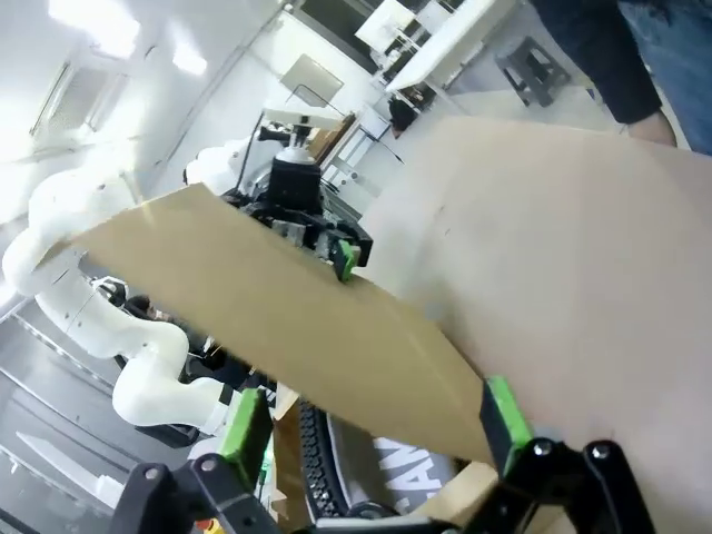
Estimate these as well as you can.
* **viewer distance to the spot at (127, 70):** 256 cm.
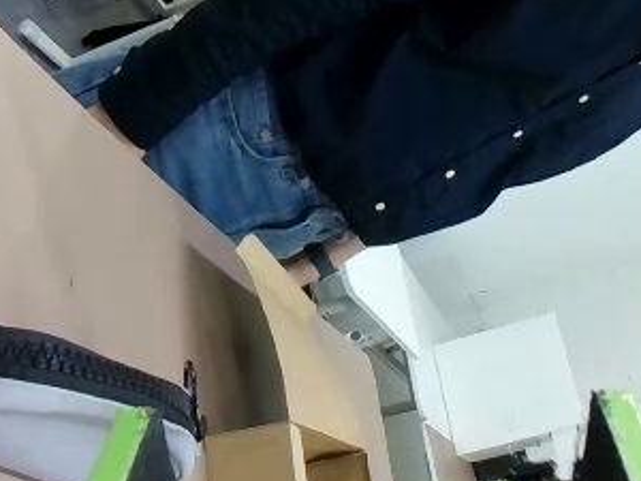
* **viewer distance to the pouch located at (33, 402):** 37 cm.
